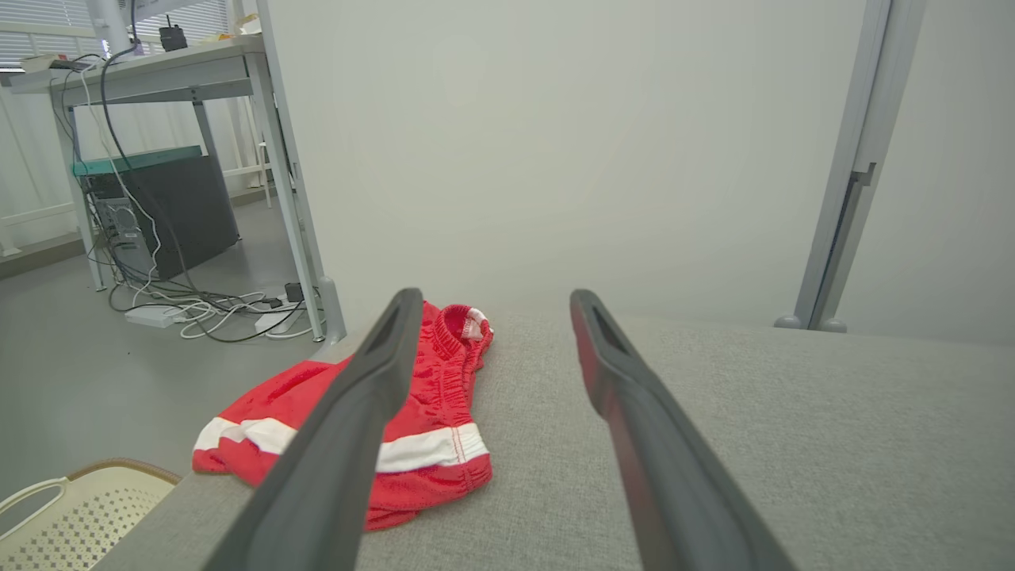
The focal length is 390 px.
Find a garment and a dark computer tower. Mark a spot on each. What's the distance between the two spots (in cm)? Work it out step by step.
Garment: pixel (434, 457), depth ≈ 23.0 cm
Dark computer tower: pixel (178, 183), depth ≈ 162.0 cm
Offset across the image ≈ 147.4 cm
Depth offset = 162.0 - 23.0 = 139.0 cm
Distance = √(offset across the image² + depth offset²) = √(147.4² + 139.0²) = 202.6 cm
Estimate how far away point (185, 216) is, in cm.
166.3
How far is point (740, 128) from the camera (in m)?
0.583
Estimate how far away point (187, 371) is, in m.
1.037
